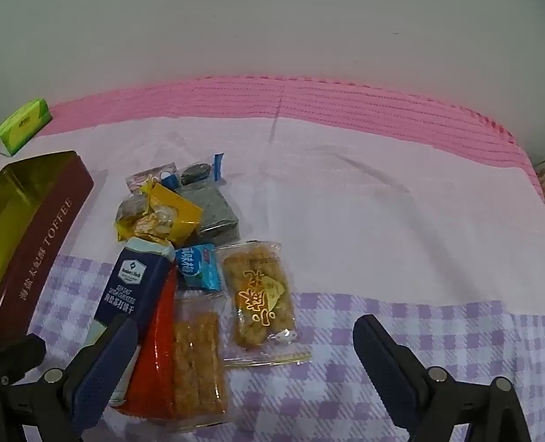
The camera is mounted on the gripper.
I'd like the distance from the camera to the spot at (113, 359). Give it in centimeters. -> 7.3 centimeters.
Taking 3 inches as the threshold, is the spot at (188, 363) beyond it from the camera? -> Yep.
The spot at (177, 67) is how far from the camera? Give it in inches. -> 17.2 inches.
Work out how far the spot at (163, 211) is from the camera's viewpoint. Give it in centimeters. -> 20.5 centimeters.
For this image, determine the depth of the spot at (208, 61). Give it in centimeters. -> 42.9 centimeters.
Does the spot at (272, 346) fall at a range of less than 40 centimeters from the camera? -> Yep.
